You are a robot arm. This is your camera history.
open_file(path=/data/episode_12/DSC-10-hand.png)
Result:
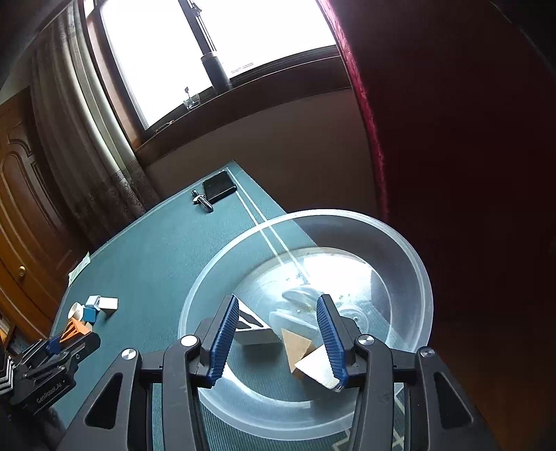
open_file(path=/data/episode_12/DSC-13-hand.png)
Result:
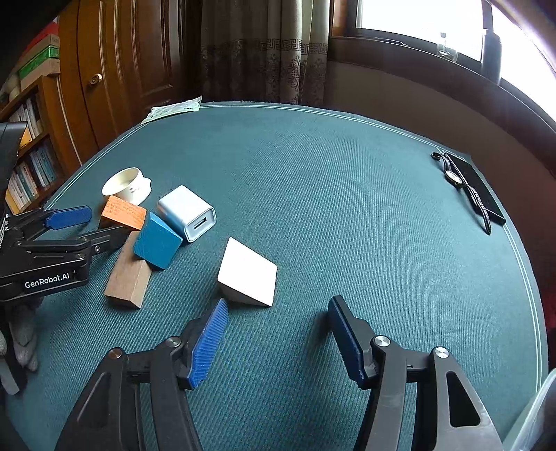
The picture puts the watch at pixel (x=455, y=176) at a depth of 23.1 centimetres.
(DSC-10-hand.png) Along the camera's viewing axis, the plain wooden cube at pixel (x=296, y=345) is 14.0 centimetres out.
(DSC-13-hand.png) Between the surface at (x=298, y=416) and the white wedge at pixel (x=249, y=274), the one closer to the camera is the surface at (x=298, y=416).
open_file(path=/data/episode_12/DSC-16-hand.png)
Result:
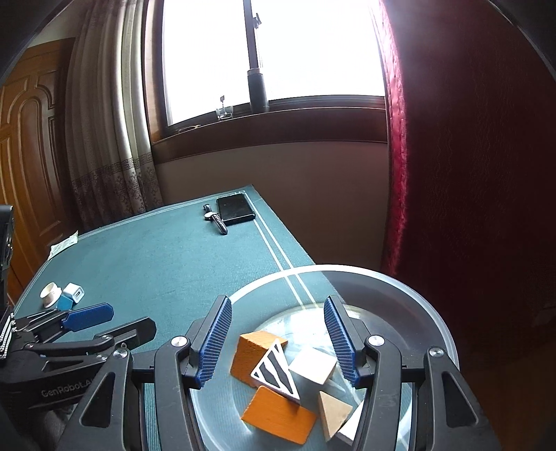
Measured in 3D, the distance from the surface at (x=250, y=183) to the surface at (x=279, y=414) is 75.5 centimetres.
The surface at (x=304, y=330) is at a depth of 20.6 centimetres.
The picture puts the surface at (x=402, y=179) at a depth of 39.0 centimetres.
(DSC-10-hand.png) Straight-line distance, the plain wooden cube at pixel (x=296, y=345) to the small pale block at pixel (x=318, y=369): 2.8 centimetres.
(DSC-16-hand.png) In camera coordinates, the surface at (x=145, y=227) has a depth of 48.2 centimetres.
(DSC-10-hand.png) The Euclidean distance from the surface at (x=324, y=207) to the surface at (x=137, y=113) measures 103.2 centimetres.
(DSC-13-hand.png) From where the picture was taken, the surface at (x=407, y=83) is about 41.8 centimetres away.
